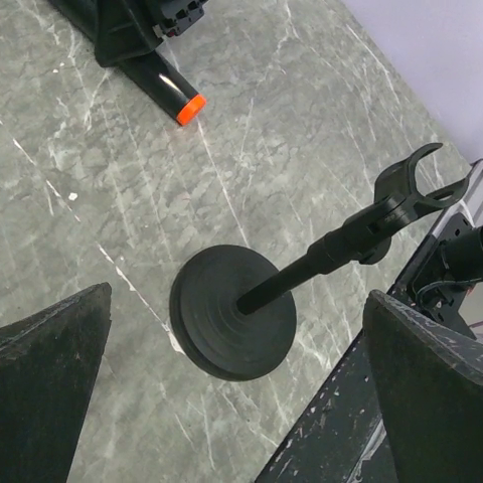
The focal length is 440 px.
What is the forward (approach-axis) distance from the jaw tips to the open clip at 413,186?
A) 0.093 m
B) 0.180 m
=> A
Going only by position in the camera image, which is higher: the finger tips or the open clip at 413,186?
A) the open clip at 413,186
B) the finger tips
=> A
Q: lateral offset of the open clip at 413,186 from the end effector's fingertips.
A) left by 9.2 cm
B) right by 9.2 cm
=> B
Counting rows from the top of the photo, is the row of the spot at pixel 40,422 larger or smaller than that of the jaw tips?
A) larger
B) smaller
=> A
